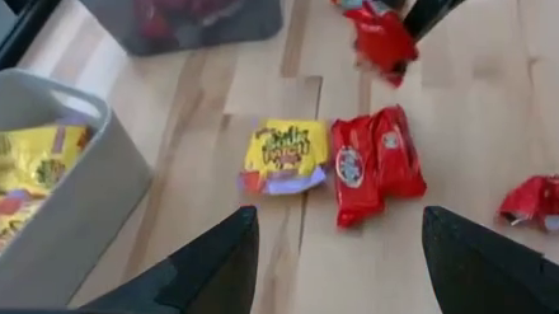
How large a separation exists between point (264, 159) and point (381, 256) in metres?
0.116

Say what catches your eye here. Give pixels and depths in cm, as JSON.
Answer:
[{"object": "yellow candy", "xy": [286, 158], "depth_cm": 32.1}, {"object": "red candy", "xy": [376, 164], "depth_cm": 30.1}]

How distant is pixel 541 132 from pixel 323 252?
0.188 meters

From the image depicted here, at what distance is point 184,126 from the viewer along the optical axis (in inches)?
14.94

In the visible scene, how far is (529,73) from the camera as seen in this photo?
329 mm

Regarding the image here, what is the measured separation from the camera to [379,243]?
0.923 feet

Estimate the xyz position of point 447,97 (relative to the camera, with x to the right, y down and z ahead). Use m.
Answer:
(0.140, -0.050, 0.334)

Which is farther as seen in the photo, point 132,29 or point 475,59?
point 132,29

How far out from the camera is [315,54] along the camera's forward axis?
394mm

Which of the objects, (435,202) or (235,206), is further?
(235,206)

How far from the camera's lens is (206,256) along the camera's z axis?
0.077 metres

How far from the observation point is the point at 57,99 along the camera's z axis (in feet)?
1.143

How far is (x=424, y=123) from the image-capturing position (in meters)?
0.325

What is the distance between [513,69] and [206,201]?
0.913 feet

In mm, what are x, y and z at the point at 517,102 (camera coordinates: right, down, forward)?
(191, -44, 317)

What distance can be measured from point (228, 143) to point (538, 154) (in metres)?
0.244

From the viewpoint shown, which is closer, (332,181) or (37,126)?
(332,181)

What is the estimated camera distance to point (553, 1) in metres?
0.366
